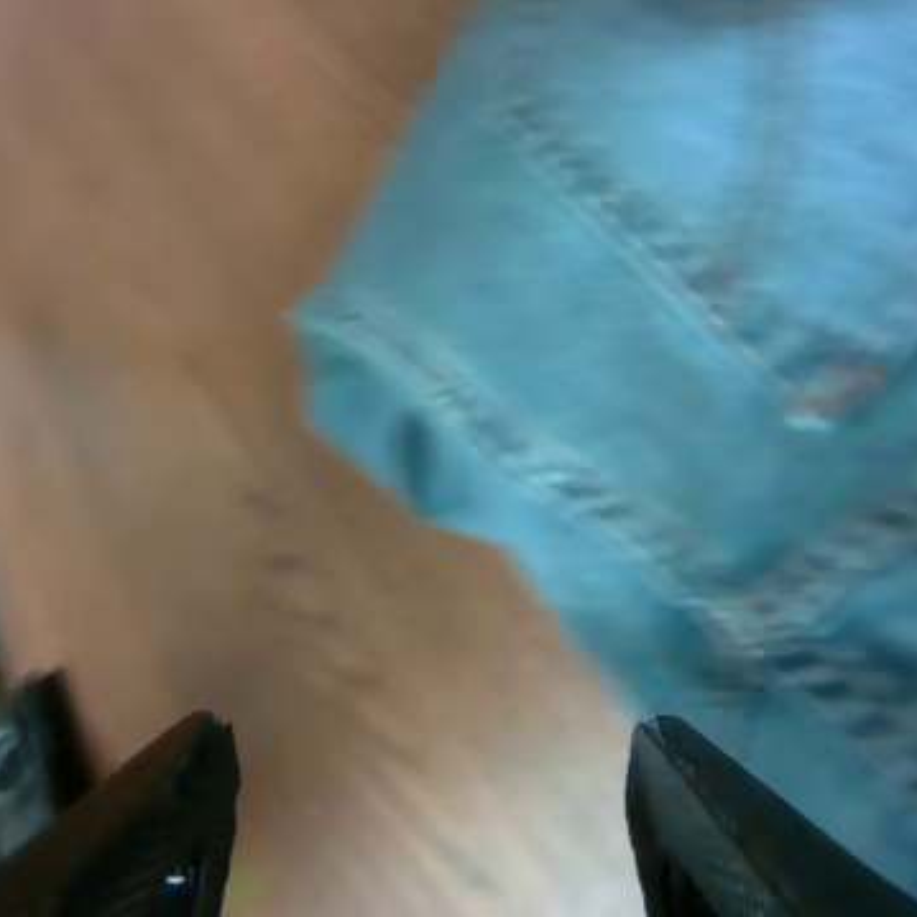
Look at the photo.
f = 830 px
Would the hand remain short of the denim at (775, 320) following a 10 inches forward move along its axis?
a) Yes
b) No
b
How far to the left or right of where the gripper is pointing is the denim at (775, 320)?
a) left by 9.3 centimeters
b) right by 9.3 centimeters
b
